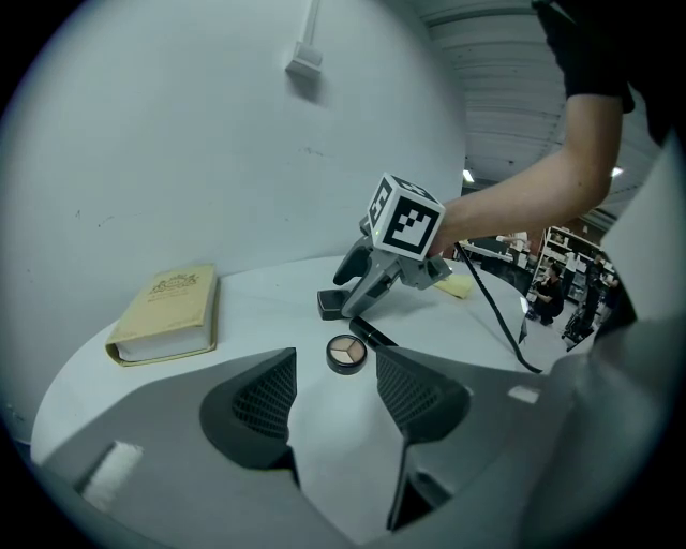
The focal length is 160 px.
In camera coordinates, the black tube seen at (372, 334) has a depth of 8.1 inches.
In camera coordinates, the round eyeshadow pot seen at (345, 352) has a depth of 7.0 inches.
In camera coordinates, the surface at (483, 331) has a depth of 8.9 inches.
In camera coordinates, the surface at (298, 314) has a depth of 10.2 inches.
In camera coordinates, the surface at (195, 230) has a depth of 11.0 inches.
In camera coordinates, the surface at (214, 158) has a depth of 9.9 inches.
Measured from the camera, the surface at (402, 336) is 8.9 inches away.
